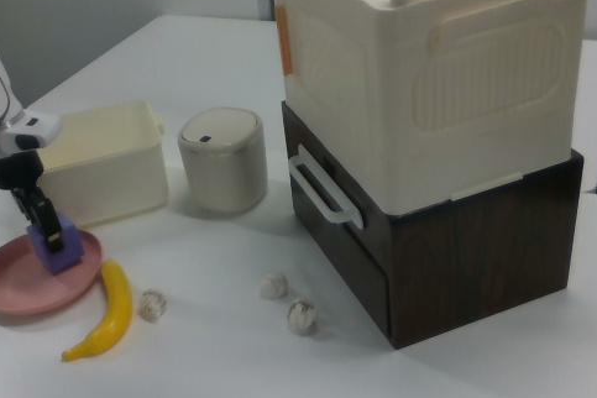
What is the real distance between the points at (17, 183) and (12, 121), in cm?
9.4
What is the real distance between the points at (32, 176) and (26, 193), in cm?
2.7
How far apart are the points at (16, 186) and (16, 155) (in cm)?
4.5
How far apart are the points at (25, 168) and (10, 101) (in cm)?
9.9
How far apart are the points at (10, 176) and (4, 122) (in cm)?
8.3
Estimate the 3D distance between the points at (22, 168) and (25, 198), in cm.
4.8
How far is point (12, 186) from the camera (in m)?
1.086
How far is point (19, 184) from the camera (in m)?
1.086
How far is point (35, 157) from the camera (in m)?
1.100
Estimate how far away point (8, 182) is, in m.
1.082
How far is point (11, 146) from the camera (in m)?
1.048
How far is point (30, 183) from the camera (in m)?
1.093
